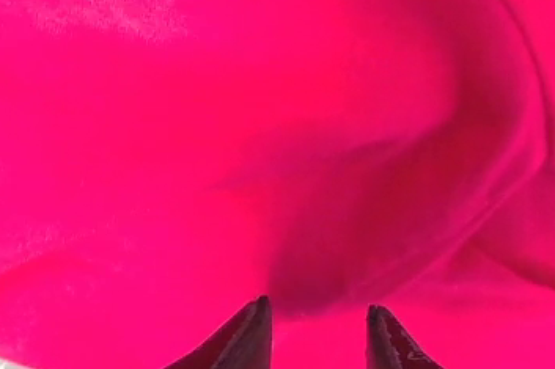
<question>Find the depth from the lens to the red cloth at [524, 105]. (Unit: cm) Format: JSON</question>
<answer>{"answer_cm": 13.5}</answer>
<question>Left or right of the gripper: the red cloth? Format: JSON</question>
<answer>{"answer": "right"}</answer>
